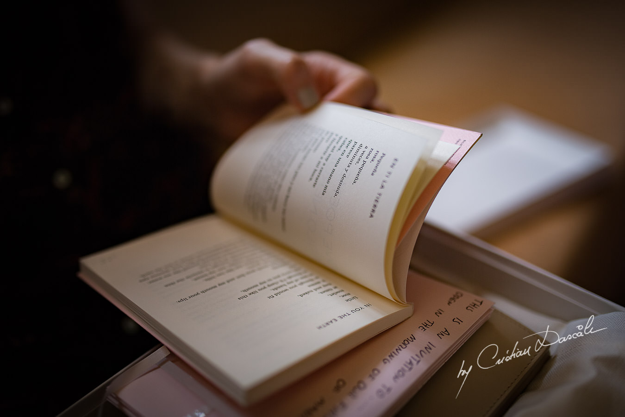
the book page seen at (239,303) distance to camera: 20.6 cm
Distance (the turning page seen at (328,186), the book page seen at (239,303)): 6.6 cm
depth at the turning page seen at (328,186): 22.2 cm
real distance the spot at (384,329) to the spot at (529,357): 6.1 cm
